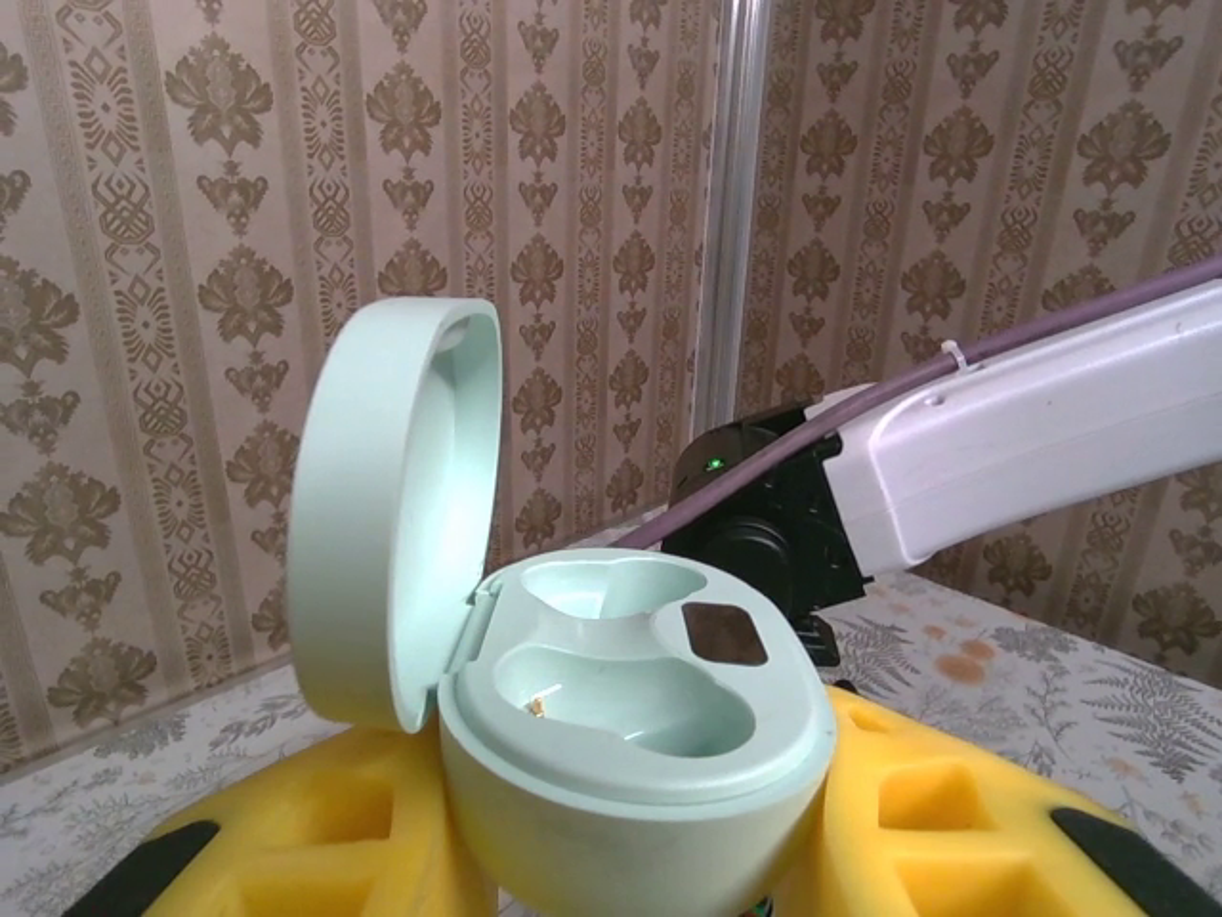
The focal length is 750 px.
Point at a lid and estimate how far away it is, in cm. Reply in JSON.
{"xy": [401, 440], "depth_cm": 5.4}
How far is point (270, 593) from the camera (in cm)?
62.8
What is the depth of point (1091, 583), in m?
0.73
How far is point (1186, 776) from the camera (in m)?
0.53
